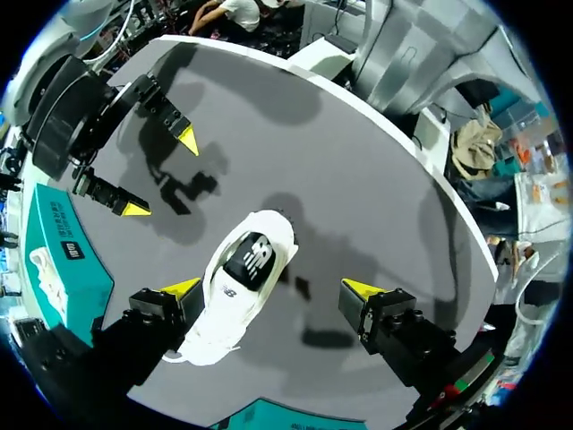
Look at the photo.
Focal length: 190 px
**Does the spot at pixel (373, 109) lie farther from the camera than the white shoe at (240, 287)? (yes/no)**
yes

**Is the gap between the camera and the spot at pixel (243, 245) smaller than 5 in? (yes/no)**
no

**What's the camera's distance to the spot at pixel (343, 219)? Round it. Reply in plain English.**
The camera is 12 in from the spot at pixel (343, 219).

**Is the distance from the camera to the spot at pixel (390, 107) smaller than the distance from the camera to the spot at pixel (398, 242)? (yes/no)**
no

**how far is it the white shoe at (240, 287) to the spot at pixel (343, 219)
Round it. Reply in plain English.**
~8 in

